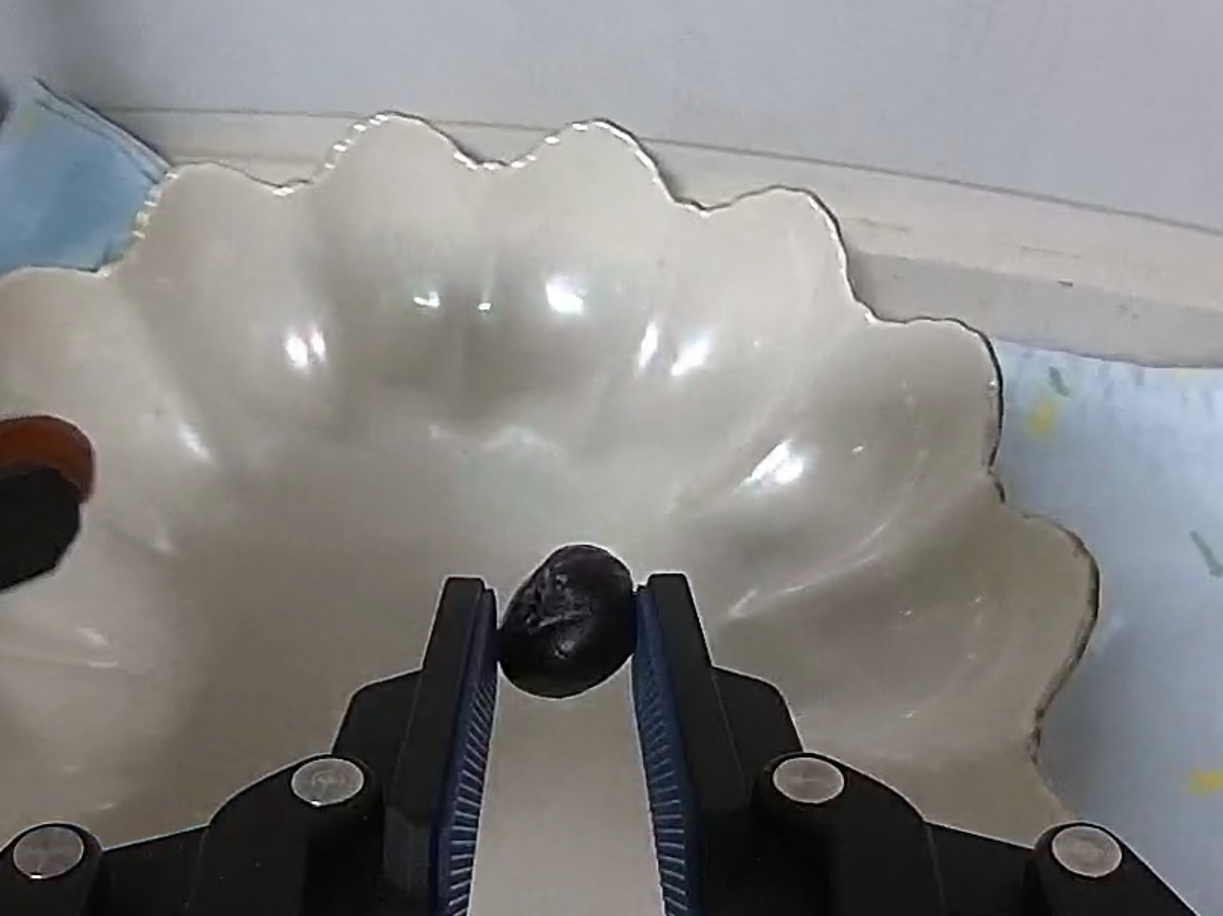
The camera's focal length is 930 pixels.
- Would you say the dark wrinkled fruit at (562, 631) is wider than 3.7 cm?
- No
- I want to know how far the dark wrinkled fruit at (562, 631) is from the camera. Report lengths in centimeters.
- 11.6 cm
